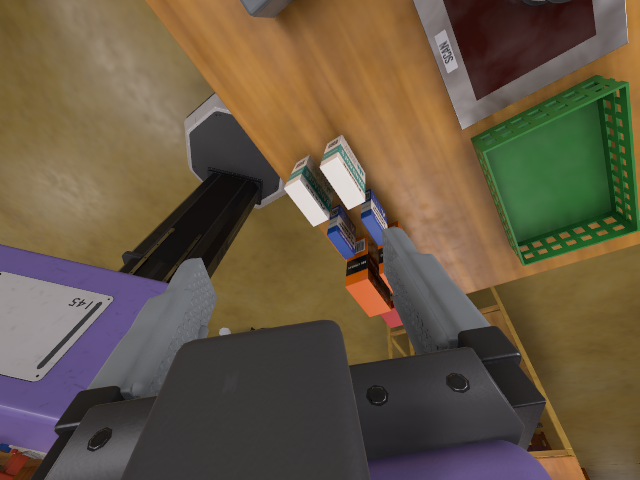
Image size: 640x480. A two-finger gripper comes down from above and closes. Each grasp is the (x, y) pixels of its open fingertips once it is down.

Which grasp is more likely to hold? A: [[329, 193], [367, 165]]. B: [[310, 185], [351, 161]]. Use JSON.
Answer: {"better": "A", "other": "blocked"}

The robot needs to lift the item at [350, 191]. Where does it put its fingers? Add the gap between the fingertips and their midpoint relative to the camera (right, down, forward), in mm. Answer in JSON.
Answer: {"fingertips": [[324, 187], [368, 167]], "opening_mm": 76, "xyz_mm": [39, -95, 439]}

